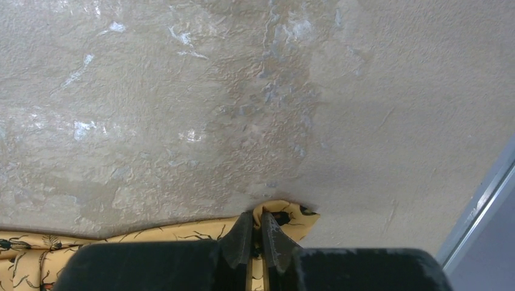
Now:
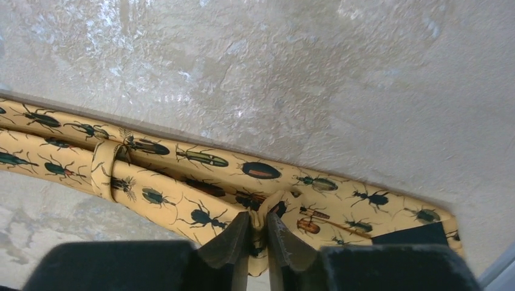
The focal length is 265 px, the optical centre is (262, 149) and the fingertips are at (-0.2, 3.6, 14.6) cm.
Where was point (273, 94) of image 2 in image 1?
[166, 208]
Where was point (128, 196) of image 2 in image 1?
out of view
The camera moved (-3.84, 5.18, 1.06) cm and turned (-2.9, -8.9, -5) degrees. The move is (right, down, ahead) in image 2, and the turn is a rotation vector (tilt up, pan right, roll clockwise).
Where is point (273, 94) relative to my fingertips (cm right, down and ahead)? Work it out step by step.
Same point in image 1: (166, 208)
Lens distortion: small
Without the rotation = (166, 208) rotated by (2.9, 8.9, 5) degrees = (207, 185)
Parallax in y = 185 - 94 = 91 px
Pixels from centre = 185 - 149 = 36 px
Depth = (focal length * move down - pixels from centre * move ahead) / parallax = (265 * 5.18 - 36 * 1.06) / 91 = (1372.7 - 38.16) / 91 = 1334.54 / 91 = 14.7 cm
Right of the camera = (x - centre x) * depth / focal length = (273 - 262) * 14.7 / 265 = 0.6 cm
Down from the camera = (y - centre y) * depth / focal length = (94 - 149) * 14.7 / 265 = -3.1 cm
From the fingertips = (right, down, depth) - fingertips = (0.6, -3.1, 14.7) - (-0.2, 3.6, 14.6) = (0.8, -6.7, 0.1) cm
Between the fingers? no
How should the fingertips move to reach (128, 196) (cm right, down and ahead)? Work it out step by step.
Same point in image 1: out of view, so can't triangulate
Depth by eye ~ 17.3 cm
Right of the camera = (x - centre x) * depth / focal length = (128 - 262) * 17.3 / 265 = -8.7 cm
Down from the camera = (y - centre y) * depth / focal length = (196 - 149) * 17.3 / 265 = 3.1 cm
From the fingertips = (right, down, depth) - fingertips = (-8.7, 3.1, 17.3) - (-0.2, 3.6, 14.6) = (-8.5, -0.5, 2.7) cm
Between the fingers? no
